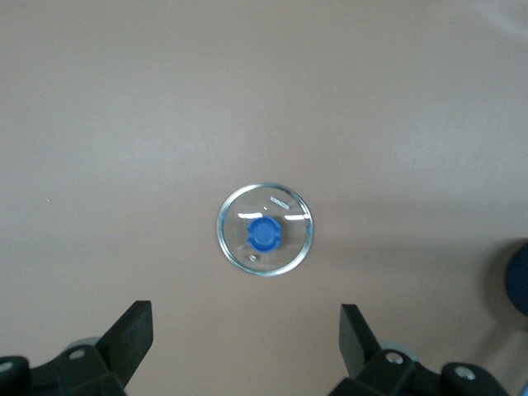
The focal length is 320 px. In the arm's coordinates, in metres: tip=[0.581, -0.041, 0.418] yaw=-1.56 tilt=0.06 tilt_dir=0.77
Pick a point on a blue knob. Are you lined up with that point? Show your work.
Blue knob: at (265, 237)
Going straight down, the gripper lands at: (269, 228)
Gap right in the picture ≈ -0.007 m
Gap up in the picture ≈ -0.014 m
Picture right, in the arm's axes = (cos(yaw), sin(yaw)) = (cos(-1.56), sin(-1.56)) = (0.011, -1.000)
Picture up, in the arm's axes = (-sin(yaw), cos(yaw)) = (1.000, 0.011)
Move = gap right × picture right + gap up × picture up = -0.007 × (0.011, -1.000) + (-0.014) × (1.000, 0.011) = (-0.014, 0.007) m
New position = tip + move = (0.581, -0.041) + (-0.014, 0.007) = (0.567, -0.034) m
Distance to move = √((-0.014)² + 0.007²) = 0.016 m
Lined up (within 0.02 m)? 0.016 < 0.02, so yes
